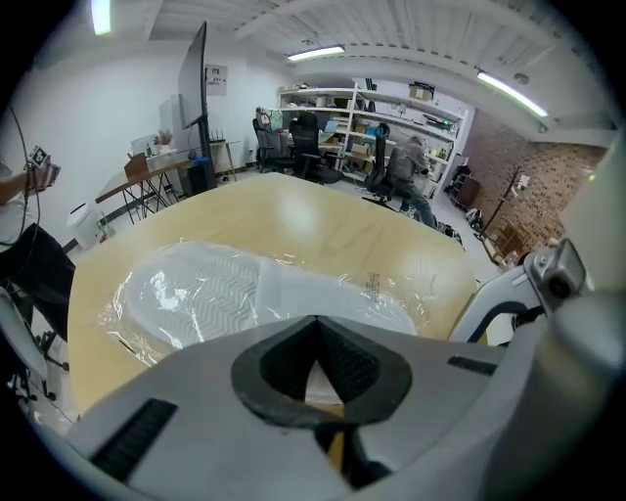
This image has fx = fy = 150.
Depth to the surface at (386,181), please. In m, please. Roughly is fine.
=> 1.7 metres
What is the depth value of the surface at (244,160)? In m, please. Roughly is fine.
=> 2.8 metres
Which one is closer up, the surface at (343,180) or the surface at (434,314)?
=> the surface at (434,314)
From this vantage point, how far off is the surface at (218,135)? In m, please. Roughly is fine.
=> 2.1 metres
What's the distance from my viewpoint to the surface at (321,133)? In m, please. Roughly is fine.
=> 2.3 metres
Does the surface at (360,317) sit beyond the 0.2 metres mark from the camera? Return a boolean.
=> false
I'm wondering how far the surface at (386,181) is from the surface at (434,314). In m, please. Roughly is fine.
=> 2.0 metres
